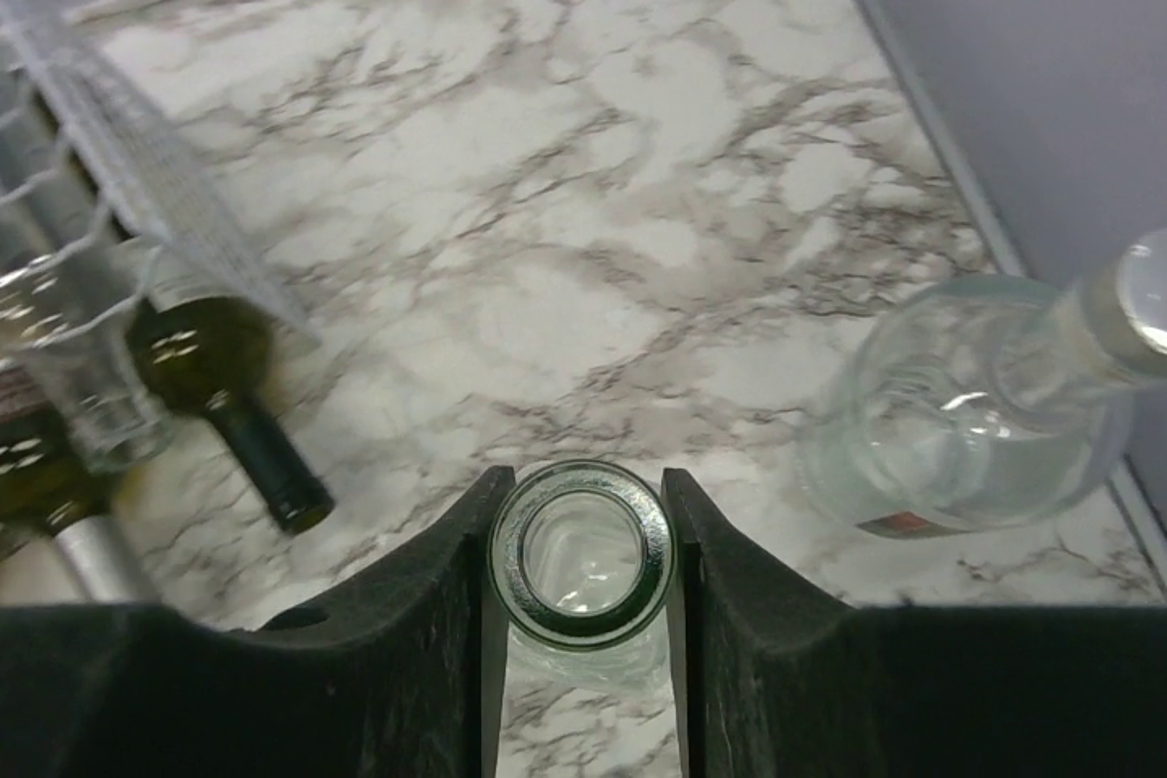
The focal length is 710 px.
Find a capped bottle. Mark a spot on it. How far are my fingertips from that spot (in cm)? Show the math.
Where the fingertips would meet: pixel (594, 483), depth ≈ 14.9 cm
Capped bottle: pixel (984, 407), depth ≈ 22.5 cm
Ahead = object depth - fingertip depth = 22.5 - 14.9 = 7.6 cm
Right of the fingertips ≈ 12.2 cm
Down from the fingertips ≈ -1.4 cm
Distance = sqrt(ahead^2 + right^2 + down^2) = sqrt(7.6^2 + 12.2^2 + (-1.4)^2) = 14.4 cm
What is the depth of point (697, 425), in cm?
38.6
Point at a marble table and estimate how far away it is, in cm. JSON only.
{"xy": [577, 243], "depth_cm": 41.7}
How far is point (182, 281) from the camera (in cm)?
34.0
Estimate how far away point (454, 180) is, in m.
0.432
